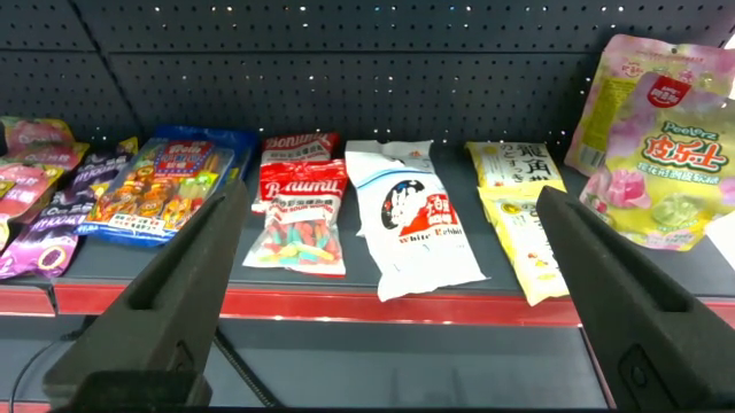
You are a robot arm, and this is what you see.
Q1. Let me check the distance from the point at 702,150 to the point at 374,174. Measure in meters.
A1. Around 0.356 m.

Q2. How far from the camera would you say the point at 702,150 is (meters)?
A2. Around 0.402 m.

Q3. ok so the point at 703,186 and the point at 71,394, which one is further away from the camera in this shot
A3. The point at 703,186.

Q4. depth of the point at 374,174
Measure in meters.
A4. Around 0.462 m.

